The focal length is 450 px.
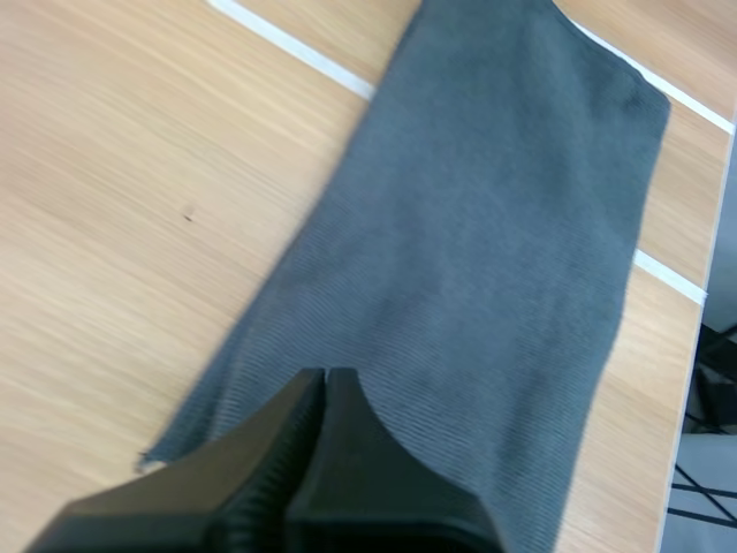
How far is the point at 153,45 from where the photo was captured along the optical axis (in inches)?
9.78

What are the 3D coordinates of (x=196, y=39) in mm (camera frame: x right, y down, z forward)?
(-104, -136, 257)

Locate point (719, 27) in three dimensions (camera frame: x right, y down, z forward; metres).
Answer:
(0.312, -0.225, 0.406)

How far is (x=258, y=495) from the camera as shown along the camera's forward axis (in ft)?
0.200

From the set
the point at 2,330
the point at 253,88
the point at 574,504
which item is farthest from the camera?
the point at 253,88

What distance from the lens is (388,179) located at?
0.840 feet

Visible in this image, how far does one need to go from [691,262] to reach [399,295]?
21.9 centimetres

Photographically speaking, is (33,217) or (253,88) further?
(253,88)

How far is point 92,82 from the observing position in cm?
23.2

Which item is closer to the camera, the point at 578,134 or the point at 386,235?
the point at 386,235

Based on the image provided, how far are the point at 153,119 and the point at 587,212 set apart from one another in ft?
0.854

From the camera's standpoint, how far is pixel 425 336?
0.753 feet

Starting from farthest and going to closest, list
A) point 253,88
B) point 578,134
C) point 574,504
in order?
point 578,134
point 253,88
point 574,504

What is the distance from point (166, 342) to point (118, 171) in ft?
0.299

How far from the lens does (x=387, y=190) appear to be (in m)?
0.253

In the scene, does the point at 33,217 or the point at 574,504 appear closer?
the point at 33,217

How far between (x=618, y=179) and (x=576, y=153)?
0.126 ft

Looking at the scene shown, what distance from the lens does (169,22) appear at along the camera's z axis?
0.839ft

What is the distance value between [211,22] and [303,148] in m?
0.097

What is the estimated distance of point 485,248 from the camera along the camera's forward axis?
256 millimetres

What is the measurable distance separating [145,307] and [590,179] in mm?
274

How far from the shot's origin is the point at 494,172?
0.275 metres

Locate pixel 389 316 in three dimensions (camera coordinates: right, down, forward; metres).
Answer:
(0.007, 0.021, 0.229)
